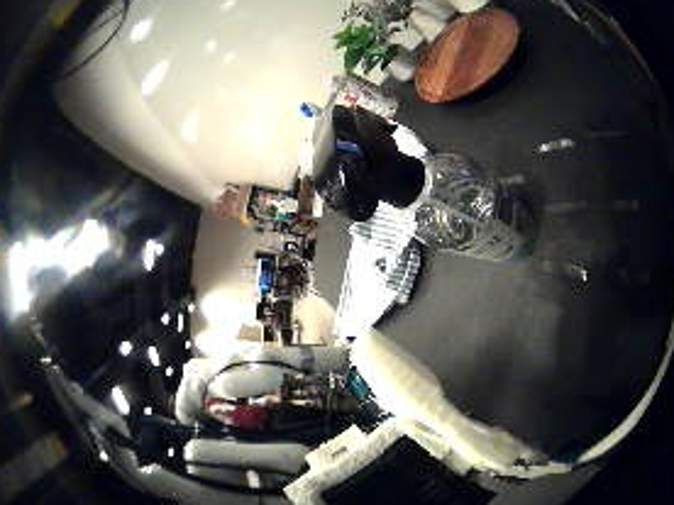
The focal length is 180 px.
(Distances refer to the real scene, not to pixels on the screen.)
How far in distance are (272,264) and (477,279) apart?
5.464 m

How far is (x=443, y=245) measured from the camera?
0.344ft

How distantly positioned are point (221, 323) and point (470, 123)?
686.8 centimetres

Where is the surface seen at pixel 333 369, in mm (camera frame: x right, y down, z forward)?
(-20, 425, 606)

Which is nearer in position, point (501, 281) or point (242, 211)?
point (501, 281)

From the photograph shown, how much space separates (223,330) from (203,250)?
2645 millimetres

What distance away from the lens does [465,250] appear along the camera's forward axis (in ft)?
0.351

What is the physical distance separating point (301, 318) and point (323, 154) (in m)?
4.627

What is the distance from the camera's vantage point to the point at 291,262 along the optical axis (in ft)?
16.876

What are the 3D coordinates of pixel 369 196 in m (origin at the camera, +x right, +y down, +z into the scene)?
(0.014, -0.024, 0.074)

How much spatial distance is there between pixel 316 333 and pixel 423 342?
3.333m

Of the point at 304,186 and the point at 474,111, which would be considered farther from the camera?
the point at 304,186

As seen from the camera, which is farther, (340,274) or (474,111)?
(340,274)

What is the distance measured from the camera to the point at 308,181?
1.657 m

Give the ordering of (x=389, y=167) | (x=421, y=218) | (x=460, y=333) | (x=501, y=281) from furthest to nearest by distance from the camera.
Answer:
(x=460, y=333) > (x=501, y=281) > (x=421, y=218) > (x=389, y=167)

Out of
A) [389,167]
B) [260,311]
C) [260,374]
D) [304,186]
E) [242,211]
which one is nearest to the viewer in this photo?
[389,167]

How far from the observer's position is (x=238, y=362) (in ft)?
1.598

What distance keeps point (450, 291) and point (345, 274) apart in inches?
14.67

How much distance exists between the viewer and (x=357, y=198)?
0.072 meters

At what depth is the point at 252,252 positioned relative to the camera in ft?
18.905

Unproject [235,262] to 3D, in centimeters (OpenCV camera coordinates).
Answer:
(-327.6, 36.0, 558.4)

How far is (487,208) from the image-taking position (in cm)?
8.4

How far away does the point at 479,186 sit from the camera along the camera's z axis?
8.2 cm
